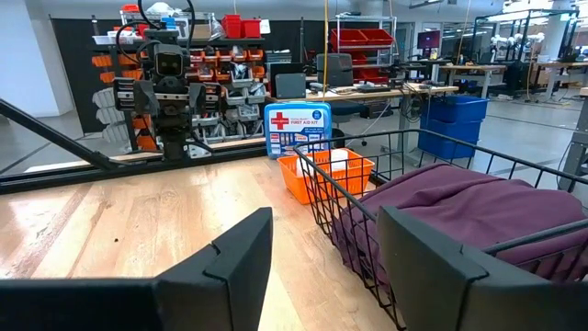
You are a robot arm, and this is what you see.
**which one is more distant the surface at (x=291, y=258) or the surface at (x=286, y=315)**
The more distant is the surface at (x=291, y=258).

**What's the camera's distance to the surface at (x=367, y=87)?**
Approximately 294.8 centimeters.

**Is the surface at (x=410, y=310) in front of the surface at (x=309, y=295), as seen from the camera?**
Yes

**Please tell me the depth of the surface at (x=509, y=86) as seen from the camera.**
496.2 centimeters, roughly.

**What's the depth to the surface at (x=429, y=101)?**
I'd say 307.4 centimeters.

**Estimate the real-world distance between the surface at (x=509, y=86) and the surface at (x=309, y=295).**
About 603.9 centimeters apart.

